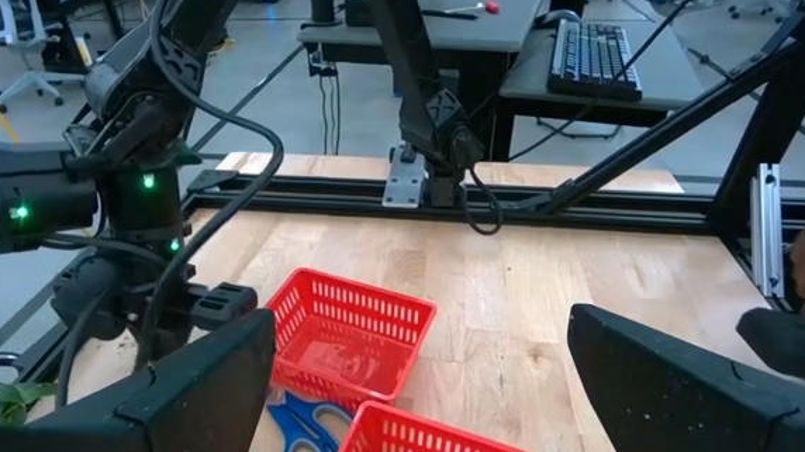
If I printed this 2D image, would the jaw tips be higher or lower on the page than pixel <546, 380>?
Higher.
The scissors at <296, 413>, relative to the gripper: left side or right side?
Left.
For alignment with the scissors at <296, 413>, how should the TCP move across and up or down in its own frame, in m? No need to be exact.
Left by 0.08 metres, then down by 0.22 metres.
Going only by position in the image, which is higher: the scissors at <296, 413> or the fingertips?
The fingertips.
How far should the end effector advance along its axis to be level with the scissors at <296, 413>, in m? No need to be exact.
0.23 metres.
